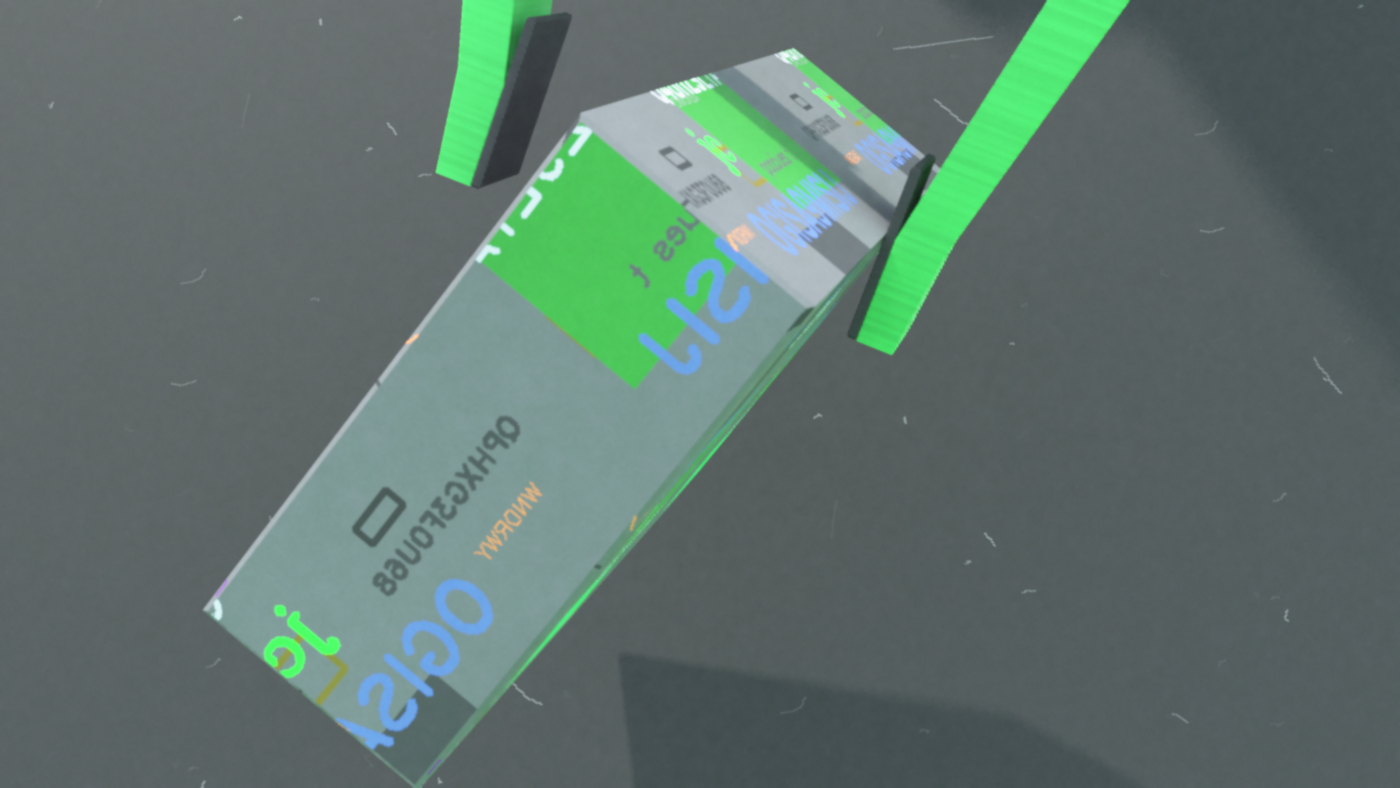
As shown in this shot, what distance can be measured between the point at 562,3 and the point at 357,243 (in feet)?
0.251

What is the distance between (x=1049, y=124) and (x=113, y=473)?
229mm

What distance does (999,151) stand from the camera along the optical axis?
1.171 ft

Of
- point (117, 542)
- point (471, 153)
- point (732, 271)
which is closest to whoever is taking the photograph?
point (732, 271)

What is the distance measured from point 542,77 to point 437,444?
101 mm

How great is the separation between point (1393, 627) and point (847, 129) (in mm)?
179

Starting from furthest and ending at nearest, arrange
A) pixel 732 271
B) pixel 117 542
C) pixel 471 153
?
pixel 117 542
pixel 471 153
pixel 732 271

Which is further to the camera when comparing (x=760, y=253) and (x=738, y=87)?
(x=738, y=87)

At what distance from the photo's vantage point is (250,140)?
0.535 meters

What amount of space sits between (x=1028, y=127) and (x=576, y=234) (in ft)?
0.300

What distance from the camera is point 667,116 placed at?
0.327m

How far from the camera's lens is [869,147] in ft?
1.380

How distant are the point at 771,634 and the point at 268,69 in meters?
0.179

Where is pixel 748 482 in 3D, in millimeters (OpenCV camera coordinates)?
(11, 20, 511)

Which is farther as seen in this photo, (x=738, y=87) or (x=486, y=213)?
(x=486, y=213)

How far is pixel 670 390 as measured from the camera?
298mm

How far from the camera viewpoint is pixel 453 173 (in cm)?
37.6

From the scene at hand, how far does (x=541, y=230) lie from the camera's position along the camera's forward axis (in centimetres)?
29.7

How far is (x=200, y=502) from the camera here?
0.509 meters

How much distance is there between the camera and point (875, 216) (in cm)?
37.0

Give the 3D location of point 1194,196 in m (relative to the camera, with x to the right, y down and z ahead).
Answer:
(0.115, -0.046, 0.532)

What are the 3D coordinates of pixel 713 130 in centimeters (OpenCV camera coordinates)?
(0.2, -3.9, 34.0)

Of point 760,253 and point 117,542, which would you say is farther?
point 117,542
